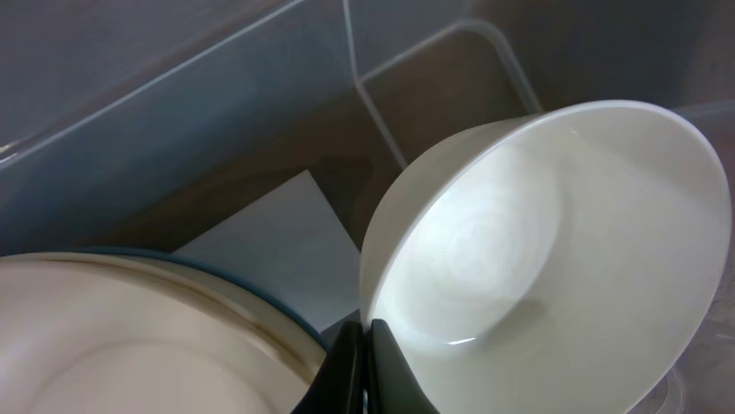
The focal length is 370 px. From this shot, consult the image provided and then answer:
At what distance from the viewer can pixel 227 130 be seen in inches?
7.08

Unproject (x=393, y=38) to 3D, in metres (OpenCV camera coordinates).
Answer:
(0.012, -0.083, 0.183)

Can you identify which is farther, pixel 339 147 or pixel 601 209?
pixel 339 147

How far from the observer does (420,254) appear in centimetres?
13.7

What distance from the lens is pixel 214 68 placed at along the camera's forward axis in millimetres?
178

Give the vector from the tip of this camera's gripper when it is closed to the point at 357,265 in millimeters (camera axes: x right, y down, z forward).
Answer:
(-5, -5, 93)

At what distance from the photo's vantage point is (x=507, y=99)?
19.1 centimetres

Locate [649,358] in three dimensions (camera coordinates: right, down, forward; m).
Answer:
(0.100, 0.053, 0.131)

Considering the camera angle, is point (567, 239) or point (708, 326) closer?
point (567, 239)

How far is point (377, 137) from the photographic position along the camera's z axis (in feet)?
0.611

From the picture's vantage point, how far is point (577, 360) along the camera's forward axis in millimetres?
141

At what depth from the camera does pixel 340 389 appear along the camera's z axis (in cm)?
6.2

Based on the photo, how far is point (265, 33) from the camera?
179mm

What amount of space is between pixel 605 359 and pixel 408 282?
0.260 feet

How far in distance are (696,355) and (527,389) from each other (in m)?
0.142

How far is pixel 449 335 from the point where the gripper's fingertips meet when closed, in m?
0.067

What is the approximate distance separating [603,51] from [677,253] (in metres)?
0.121

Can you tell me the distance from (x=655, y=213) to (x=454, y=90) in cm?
10.3

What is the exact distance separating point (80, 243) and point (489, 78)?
217 mm

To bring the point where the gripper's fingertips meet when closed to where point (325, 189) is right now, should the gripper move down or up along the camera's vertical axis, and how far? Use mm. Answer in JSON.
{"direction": "up", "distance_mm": 43}

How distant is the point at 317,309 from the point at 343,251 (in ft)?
0.107

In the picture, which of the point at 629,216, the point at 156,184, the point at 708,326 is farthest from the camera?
the point at 708,326

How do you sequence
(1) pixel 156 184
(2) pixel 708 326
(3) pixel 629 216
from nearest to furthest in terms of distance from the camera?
(3) pixel 629 216, (1) pixel 156 184, (2) pixel 708 326

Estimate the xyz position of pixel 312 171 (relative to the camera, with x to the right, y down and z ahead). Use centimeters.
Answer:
(-2.8, -1.8, 18.4)

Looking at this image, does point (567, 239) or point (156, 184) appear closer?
point (567, 239)

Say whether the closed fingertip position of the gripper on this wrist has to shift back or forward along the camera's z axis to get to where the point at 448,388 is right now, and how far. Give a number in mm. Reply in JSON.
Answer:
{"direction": "forward", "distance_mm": 46}

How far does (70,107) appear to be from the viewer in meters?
0.173
